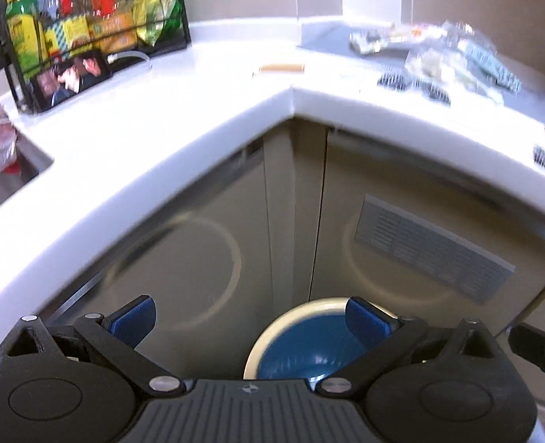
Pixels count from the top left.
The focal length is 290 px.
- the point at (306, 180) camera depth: 420 mm
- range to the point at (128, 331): 105 mm
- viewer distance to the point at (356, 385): 61 mm
